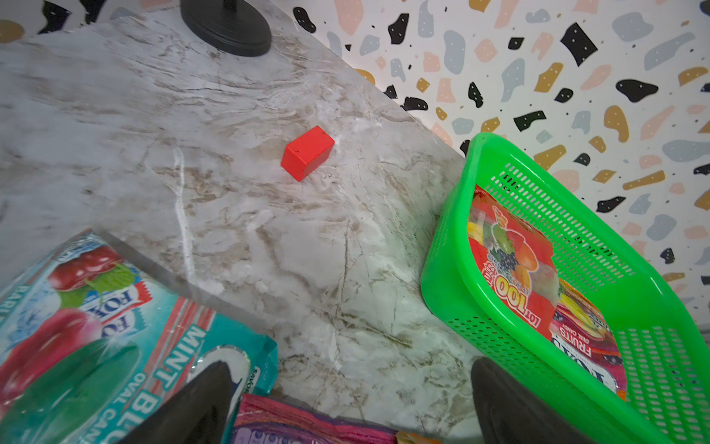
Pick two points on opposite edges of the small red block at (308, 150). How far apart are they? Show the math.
Actual size ≈ 6.2 cm
Opposite edges: (286, 170), (328, 134)
Apparent size = √((328 - 286)² + (170 - 134)²) = 55 px
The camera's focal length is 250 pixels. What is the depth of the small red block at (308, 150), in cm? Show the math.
Distance = focal length · actual size / apparent size = 250 · 6.2 / 55 = 28.2 cm
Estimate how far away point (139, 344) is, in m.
0.139
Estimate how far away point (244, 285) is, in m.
0.201
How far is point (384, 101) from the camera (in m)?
0.434
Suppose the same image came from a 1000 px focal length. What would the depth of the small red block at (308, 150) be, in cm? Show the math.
Distance = focal length · actual size / apparent size = 1000 · 6.2 / 55 = 112.7 cm
